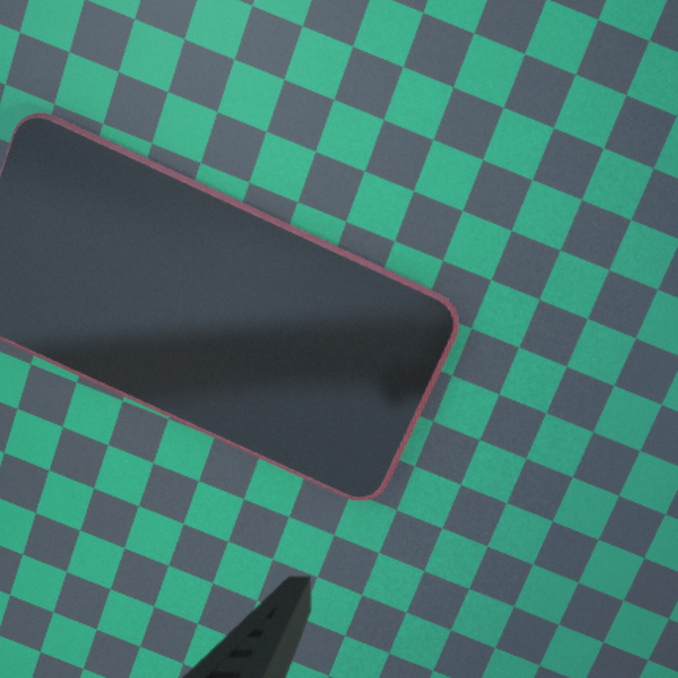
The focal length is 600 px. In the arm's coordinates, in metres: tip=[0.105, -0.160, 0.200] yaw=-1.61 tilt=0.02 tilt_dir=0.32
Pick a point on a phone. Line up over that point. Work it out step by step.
Phone: pixel (208, 308)
Spot straight below the gripper: (476, 448)
Offset right in the image ≈ -0.090 m
Offset up in the image ≈ 0.049 m
Image right, in the arm's axes = (cos(yaw), sin(yaw)) = (cos(-1.61), sin(-1.61)) = (-0.039, -0.999)
Image up, in the arm's axes = (-sin(yaw), cos(yaw)) = (0.999, -0.039)
Move = offset right * image right + offset up * image up = -0.090 * (-0.039, -0.999) + 0.049 * (0.999, -0.039) = (0.052, 0.088) m
Target = tip + move = (0.105, -0.160) + (0.052, 0.088) = (0.157, -0.072) m
Distance to move = sqrt(0.052^2 + 0.088^2) = 0.102 m
Already lined up (within 0.02 m)? 0.102 >= 0.02, so no
